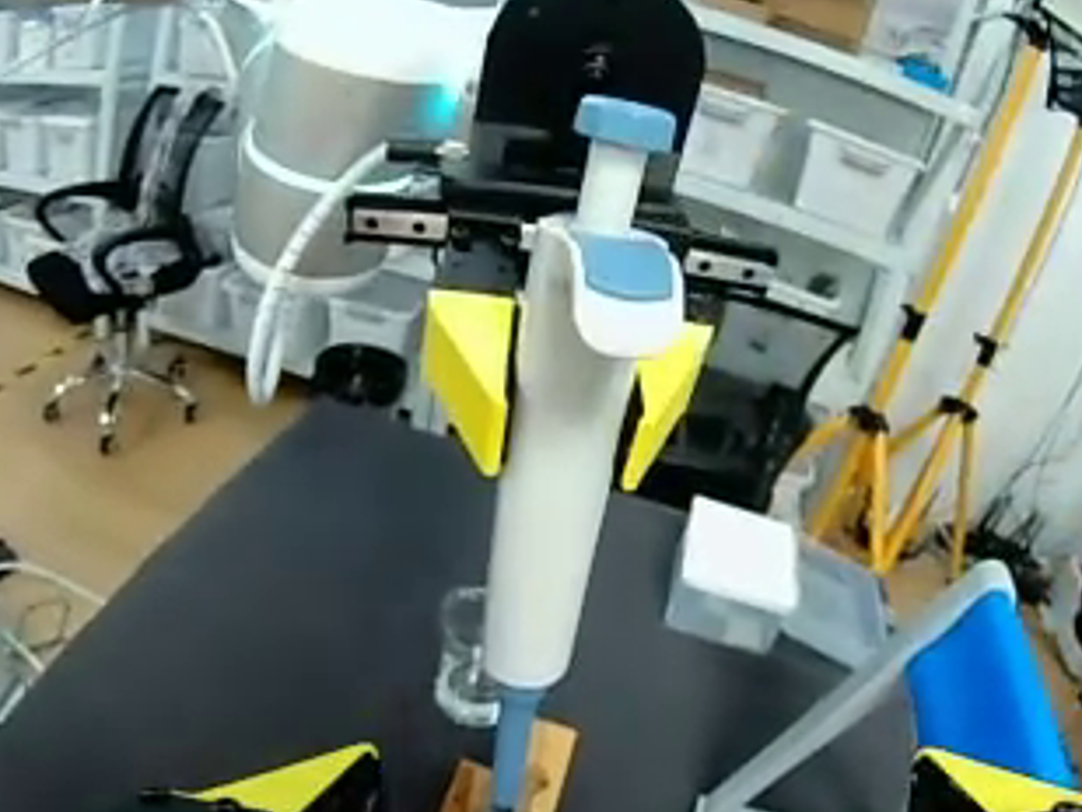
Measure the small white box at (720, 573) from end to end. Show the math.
True size ≈ 10.7 cm
Edges: (680, 563), (796, 592)
Size in the image = √((796 − 680)² + (592 − 563)²) = 120 px
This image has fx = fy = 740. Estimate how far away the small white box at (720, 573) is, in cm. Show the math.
Depth = focal length × true size / size in the image = 740 × 10.7 / 120 = 66.0 cm
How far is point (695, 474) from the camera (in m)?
1.559
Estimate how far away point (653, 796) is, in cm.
50.5
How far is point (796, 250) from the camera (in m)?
2.059
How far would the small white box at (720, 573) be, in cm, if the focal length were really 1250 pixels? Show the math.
Depth = focal length × true size / size in the image = 1250 × 10.7 / 120 = 111.5 cm
